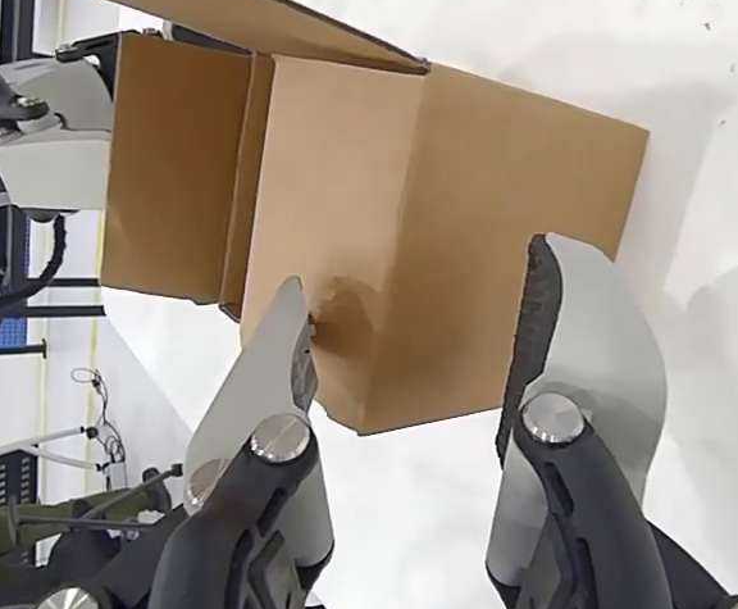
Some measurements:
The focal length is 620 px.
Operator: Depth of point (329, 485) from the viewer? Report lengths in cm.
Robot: 30.3 centimeters.
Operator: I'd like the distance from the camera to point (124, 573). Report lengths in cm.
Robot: 8.4 centimeters.
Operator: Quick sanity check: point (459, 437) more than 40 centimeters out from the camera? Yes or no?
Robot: No.
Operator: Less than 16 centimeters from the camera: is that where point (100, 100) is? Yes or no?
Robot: No.
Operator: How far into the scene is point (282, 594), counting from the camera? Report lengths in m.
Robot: 0.081 meters.
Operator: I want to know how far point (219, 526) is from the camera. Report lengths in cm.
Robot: 7.7 centimeters.
